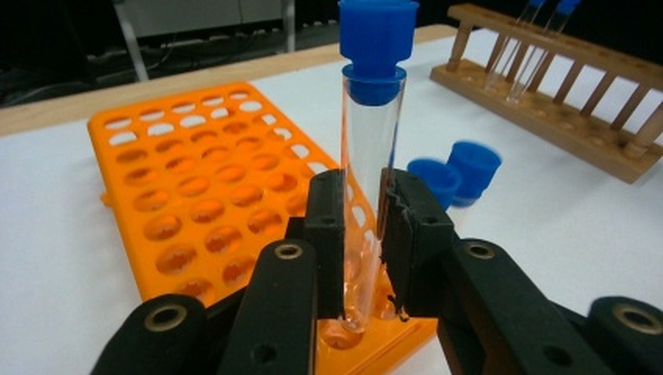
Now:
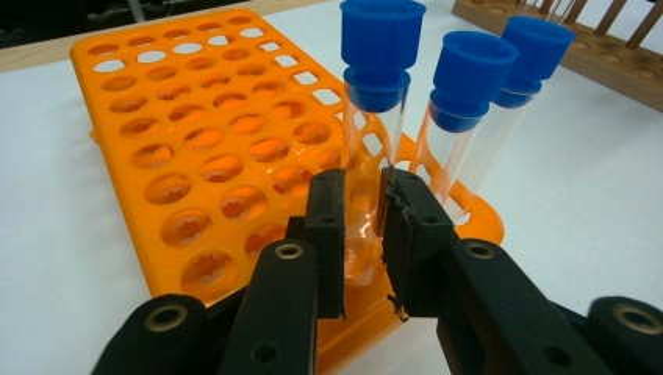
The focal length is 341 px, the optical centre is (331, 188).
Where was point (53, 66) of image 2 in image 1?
[64, 127]
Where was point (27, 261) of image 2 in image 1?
[37, 321]
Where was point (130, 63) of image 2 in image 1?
[142, 136]
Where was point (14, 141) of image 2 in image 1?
[27, 201]
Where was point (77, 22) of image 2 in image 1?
[76, 64]
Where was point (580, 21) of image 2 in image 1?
[541, 90]
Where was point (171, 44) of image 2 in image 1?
[178, 117]
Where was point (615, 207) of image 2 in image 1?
[571, 265]
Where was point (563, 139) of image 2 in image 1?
[527, 201]
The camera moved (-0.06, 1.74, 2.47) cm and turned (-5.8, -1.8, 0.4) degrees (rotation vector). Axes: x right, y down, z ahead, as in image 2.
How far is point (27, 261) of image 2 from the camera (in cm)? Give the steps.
Same point in image 1: (37, 321)
Lens distortion: small
Corrected for the turn = (37, 321) rotated by (5.8, 1.8, -0.4) degrees = (65, 282)
Shift in x = 65 - 27 = 38 px
Pixels from centre = 65 - 331 = -266 px
Depth = (focal length * move right - pixels from centre * move ahead) / shift = (341 * (-0.06) - (-266) * 2.47) / 38 = (-20.46 - (-657.02)) / 38 = 636.56 / 38 = 16.8 cm
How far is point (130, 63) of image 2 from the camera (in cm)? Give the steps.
Same point in image 1: (142, 136)
Lens distortion: small
Corrected for the turn = (142, 136) rotated by (5.8, 1.8, -0.4) degrees = (152, 102)
Shift in y = 102 - 63 = 39 px
Pixels from centre = 102 - 188 = -86 px
Depth = (focal length * move down - pixels from centre * move ahead) / shift = (341 * 1.74 - (-86) * 2.47) / 39 = (593.34 - (-212.42)) / 39 = 805.76 / 39 = 20.7 cm
